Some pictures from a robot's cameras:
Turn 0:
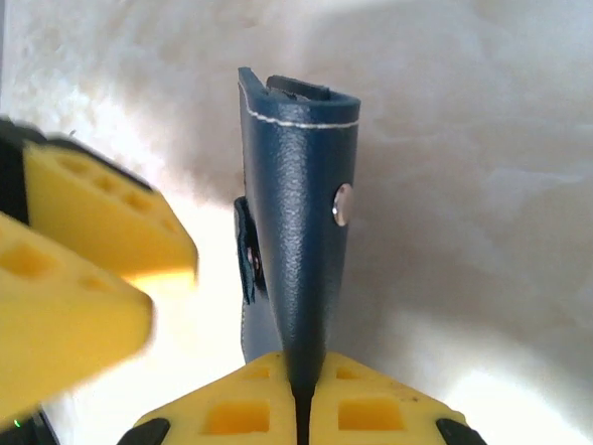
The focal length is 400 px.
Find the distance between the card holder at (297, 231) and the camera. Estimated at 6.2cm.
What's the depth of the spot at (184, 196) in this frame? 21.2cm from the camera.
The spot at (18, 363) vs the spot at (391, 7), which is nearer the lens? the spot at (18, 363)
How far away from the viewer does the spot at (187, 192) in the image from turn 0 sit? It's roughly 21.1cm from the lens.
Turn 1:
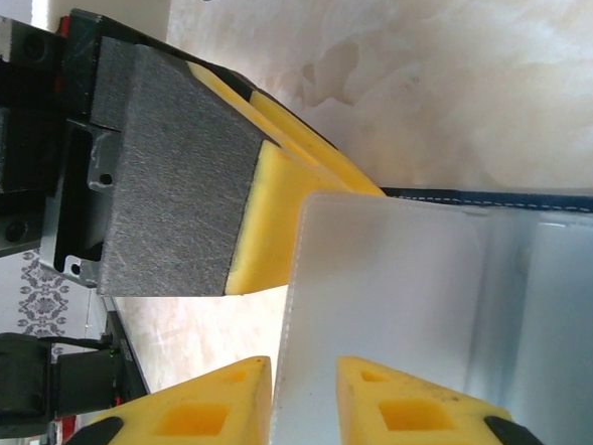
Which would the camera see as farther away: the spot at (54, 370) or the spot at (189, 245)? The spot at (54, 370) is more distant.
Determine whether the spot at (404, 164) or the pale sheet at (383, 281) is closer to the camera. The pale sheet at (383, 281) sits closer.
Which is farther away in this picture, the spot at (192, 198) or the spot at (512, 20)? The spot at (512, 20) sits farther back.
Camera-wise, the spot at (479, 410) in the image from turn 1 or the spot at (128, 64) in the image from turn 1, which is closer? The spot at (479, 410) in the image from turn 1 sits closer.
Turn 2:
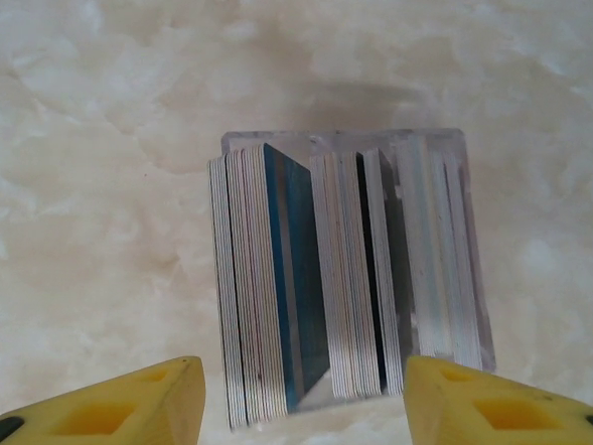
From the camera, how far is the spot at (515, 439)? Roughly 5.7cm from the viewpoint.
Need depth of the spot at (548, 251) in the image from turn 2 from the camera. It's roughly 21.1cm from the lens.
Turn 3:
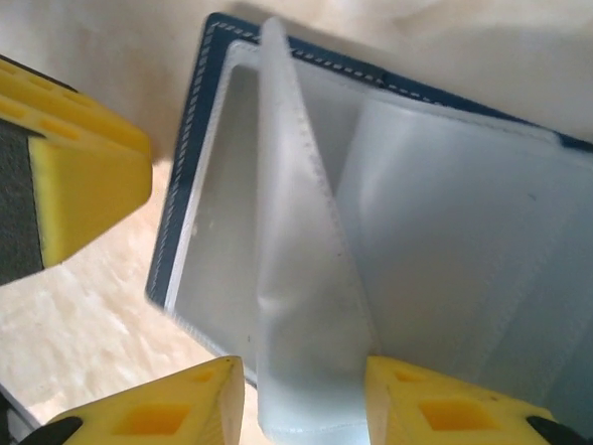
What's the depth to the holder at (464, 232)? Roughly 9.2cm from the viewpoint.
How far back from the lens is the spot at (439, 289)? Depth: 9.7cm.
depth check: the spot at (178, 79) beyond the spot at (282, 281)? Yes.
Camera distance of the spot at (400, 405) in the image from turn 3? Roughly 6.6cm from the viewpoint.
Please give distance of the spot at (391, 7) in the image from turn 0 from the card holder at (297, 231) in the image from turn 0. ~10.1cm
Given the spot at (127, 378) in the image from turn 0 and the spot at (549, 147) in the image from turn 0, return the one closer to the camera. It's the spot at (549, 147) in the image from turn 0.
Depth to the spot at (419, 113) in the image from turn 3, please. It's roughly 9.3cm from the lens.
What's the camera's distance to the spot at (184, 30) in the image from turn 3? 13.6cm.
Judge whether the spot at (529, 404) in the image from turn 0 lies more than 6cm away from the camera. Yes.
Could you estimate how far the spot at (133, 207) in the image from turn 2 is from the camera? It's roughly 20.4cm from the lens.
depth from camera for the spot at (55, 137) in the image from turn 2 Its depth is about 20.7cm.
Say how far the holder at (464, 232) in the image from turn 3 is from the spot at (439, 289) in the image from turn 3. About 1.5cm apart.
